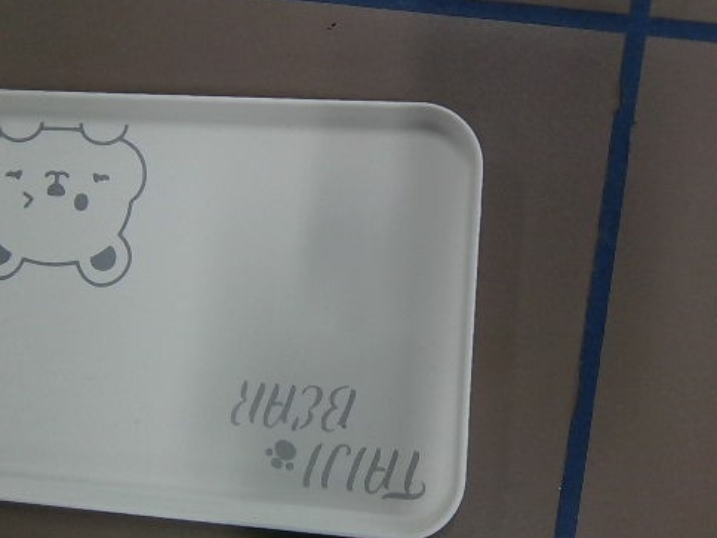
The real-world distance between pixel (288, 288) and pixel (70, 472) is approximately 6 inches.
A string stretched from pixel (625, 429) to pixel (237, 165) would measure 10 inches.
A straight line from pixel (710, 375) to pixel (599, 51) would be 7 inches long.
The estimated depth of pixel (70, 472) from the camera is 15 inches.
The estimated depth of pixel (708, 27) from the camera is 14 inches.
